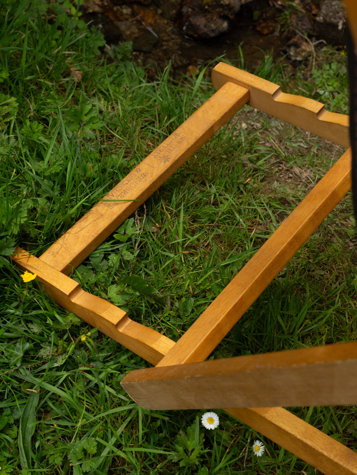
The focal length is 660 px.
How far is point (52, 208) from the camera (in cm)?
126.8
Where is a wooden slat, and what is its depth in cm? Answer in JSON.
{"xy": [262, 266], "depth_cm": 107.1}
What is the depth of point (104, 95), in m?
1.538
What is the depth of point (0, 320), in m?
1.155
